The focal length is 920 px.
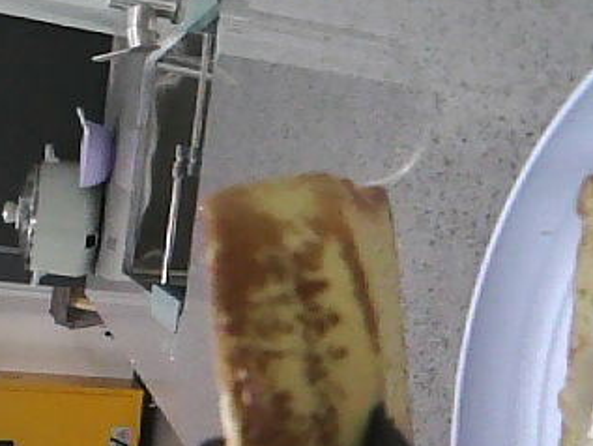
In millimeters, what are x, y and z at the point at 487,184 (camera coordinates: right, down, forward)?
(73, -15, 352)

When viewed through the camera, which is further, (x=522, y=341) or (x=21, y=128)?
(x=21, y=128)

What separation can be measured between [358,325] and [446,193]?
0.288 meters

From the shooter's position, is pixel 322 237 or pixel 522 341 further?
pixel 522 341

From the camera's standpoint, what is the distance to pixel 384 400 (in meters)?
0.106

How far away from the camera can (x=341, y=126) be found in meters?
0.518

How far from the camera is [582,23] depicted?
31.0 cm

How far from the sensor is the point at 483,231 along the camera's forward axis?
13.78 inches

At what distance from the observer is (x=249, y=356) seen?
0.097 m

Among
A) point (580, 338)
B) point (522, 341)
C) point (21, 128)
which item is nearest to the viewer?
point (580, 338)

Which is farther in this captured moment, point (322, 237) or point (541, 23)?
point (541, 23)

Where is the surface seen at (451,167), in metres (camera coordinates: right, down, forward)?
(0.064, -0.023, 0.382)

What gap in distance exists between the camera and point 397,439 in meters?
0.104

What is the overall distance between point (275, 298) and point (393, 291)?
0.041m

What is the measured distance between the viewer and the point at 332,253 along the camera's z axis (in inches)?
4.00

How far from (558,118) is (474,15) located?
13.6 centimetres

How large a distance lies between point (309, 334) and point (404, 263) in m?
0.317

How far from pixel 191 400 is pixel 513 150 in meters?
0.585

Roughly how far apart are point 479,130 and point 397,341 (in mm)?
243

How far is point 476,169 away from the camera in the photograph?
36.3cm

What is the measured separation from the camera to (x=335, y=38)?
54.8cm

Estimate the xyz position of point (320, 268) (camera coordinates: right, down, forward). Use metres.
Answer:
(0.003, 0.005, 0.101)

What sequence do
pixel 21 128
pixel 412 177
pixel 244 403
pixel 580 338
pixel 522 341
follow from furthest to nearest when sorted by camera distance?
pixel 21 128 > pixel 412 177 > pixel 522 341 > pixel 580 338 > pixel 244 403
